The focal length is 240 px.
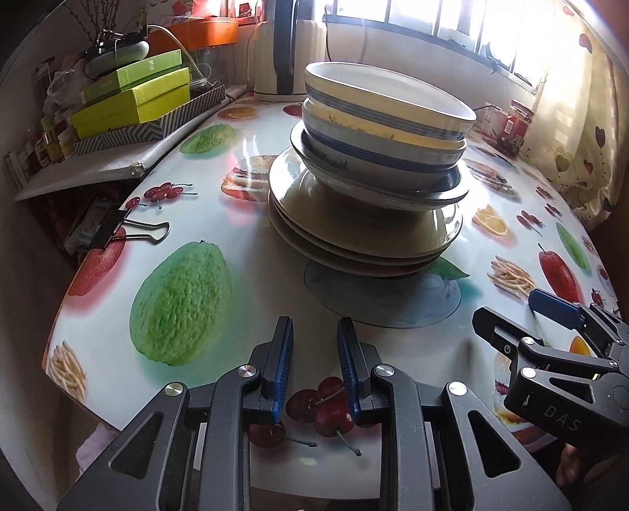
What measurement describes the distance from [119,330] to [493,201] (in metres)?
0.388

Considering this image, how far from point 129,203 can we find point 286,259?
0.187 metres

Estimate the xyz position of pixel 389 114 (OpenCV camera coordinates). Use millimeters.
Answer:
(35, -67, 90)

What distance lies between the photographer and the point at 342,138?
0.109 meters

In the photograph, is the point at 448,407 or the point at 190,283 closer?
the point at 448,407

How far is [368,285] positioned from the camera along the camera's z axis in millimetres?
150

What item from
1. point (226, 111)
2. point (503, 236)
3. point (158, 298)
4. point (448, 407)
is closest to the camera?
point (448, 407)

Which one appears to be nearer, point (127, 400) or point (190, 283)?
point (127, 400)

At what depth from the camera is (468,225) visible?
0.638ft

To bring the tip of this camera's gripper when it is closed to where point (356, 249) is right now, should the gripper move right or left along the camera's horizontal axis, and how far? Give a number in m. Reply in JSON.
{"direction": "right", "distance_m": 0.023}

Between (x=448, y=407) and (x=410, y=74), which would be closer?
(x=448, y=407)

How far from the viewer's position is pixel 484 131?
0.449 m

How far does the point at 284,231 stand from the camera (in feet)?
0.495

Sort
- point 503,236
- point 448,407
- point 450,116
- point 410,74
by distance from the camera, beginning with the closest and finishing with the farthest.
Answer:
point 448,407, point 450,116, point 503,236, point 410,74

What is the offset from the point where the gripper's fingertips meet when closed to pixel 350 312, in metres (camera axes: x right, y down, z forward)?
(0.022, -0.006, 0.008)

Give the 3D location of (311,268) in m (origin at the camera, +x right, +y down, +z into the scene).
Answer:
(-0.001, 0.003, 0.156)

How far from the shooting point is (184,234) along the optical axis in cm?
16.9

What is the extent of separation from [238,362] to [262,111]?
38.1 centimetres

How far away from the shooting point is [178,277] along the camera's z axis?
145mm

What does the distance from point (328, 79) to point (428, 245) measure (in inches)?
4.16

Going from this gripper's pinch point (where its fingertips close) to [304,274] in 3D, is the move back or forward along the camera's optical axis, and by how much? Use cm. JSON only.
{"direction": "forward", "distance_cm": 2.2}

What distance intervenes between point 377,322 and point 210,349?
0.096 m

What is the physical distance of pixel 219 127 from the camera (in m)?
0.294

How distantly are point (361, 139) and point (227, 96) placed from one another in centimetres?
52.9

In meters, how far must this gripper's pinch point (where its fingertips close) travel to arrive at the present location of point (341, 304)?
0.023

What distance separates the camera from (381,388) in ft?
0.235

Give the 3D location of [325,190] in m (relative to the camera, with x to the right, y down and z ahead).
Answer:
(0.008, -0.047, 0.149)
